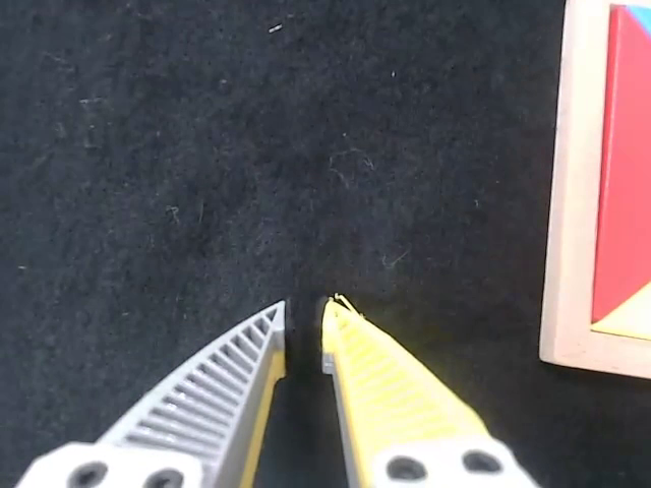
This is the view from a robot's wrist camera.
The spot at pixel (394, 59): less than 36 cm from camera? Yes
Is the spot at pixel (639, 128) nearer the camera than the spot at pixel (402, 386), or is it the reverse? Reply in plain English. Between the spot at pixel (639, 128) and the spot at pixel (402, 386), the one closer to the camera is the spot at pixel (402, 386).
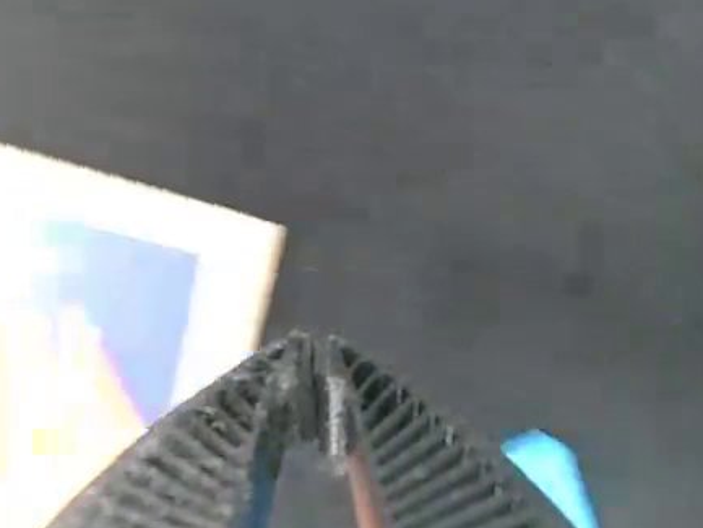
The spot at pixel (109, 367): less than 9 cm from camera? No
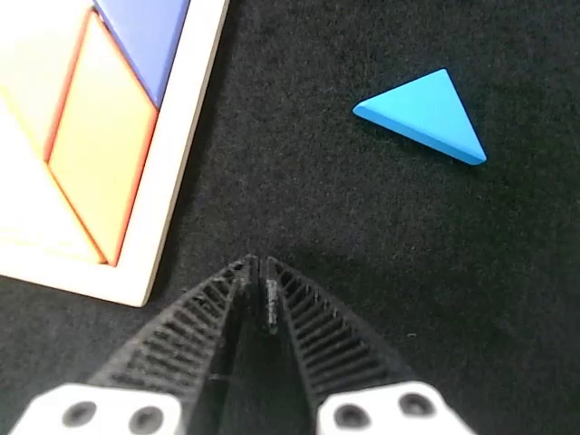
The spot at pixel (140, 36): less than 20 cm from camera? Yes
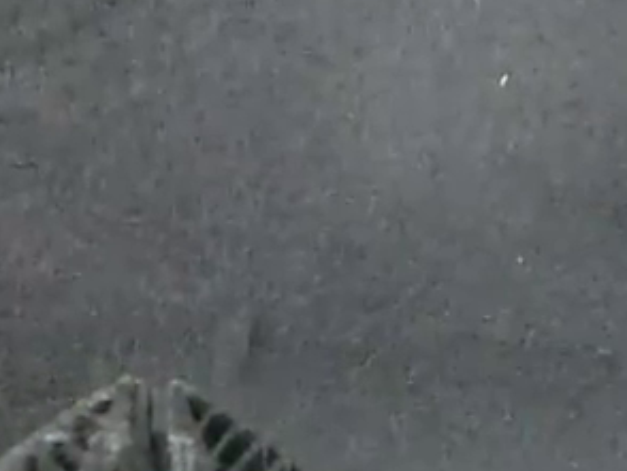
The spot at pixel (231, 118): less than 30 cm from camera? Yes
